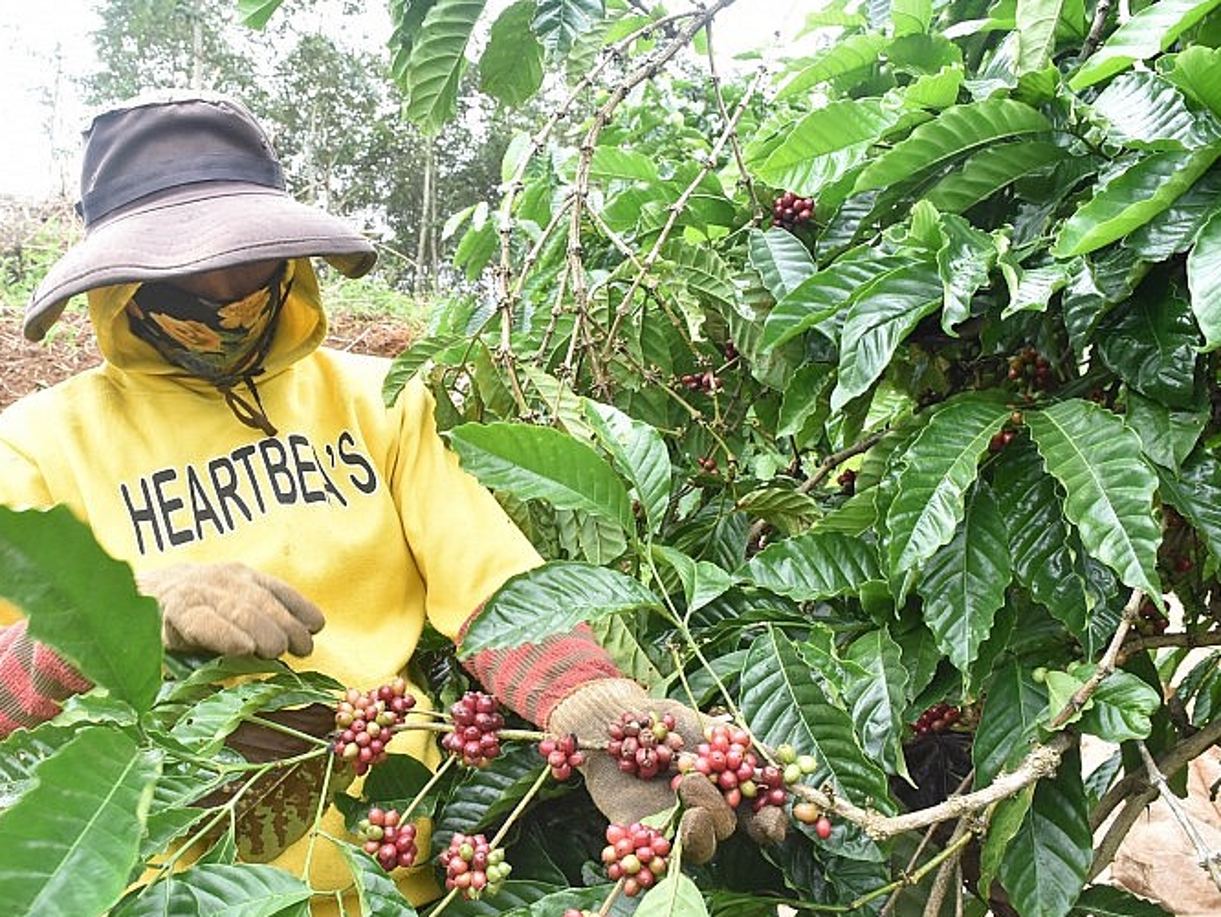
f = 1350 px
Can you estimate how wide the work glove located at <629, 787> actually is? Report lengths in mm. 114 millimetres
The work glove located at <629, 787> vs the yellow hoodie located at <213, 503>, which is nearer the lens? the work glove
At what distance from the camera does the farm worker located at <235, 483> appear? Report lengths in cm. 142.8 centimetres
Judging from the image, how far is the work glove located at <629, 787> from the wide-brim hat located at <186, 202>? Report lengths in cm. 73.9 centimetres
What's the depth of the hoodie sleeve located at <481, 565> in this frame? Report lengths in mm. 1352 millimetres
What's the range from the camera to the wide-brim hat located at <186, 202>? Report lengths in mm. 1389 millimetres
